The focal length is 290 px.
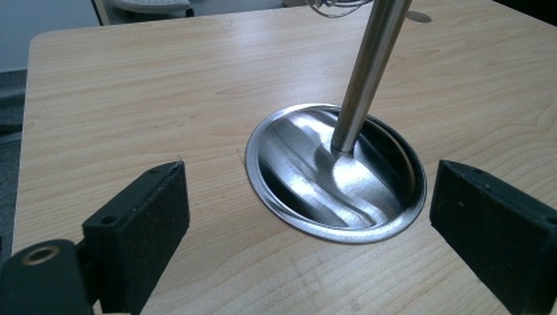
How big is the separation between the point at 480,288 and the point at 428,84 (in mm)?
237

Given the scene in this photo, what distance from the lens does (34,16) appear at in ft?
3.323

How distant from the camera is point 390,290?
17.1cm

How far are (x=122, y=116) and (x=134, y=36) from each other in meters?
0.152

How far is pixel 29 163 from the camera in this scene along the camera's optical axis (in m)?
0.208

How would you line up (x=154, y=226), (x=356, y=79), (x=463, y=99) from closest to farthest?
1. (x=154, y=226)
2. (x=356, y=79)
3. (x=463, y=99)

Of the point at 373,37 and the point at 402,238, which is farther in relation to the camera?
the point at 402,238

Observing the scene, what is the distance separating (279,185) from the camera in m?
0.210

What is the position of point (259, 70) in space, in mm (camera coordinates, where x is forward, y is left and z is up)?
(321, 20, 98)

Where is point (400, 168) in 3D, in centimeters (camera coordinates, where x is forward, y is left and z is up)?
(23.1, -10.0, -0.9)

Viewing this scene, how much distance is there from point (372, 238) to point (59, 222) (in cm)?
20.3

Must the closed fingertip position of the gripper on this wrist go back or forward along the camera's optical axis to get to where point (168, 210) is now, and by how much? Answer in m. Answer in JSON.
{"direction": "back", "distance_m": 0.031}

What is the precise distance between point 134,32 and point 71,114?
0.161 meters

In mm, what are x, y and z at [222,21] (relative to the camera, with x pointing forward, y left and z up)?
(395, 76, 189)

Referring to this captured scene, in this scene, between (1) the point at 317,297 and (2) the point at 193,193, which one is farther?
(2) the point at 193,193

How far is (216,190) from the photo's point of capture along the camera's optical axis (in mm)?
208

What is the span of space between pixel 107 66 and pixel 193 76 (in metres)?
0.092

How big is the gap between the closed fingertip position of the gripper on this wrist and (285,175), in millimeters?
105

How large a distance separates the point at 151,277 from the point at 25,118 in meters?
0.250

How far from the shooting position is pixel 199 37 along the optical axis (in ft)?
1.176

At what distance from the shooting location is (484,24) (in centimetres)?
48.9

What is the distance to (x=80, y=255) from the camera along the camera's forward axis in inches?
2.48

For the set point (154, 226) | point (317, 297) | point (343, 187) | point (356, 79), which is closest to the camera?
point (154, 226)

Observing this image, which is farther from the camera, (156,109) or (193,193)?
(156,109)

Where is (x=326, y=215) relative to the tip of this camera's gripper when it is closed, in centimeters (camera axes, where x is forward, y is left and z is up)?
(8.4, -2.3, -3.4)

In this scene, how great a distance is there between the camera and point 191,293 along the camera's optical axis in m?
0.160

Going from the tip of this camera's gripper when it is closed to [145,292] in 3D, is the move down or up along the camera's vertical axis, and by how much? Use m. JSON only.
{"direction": "down", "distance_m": 0.027}
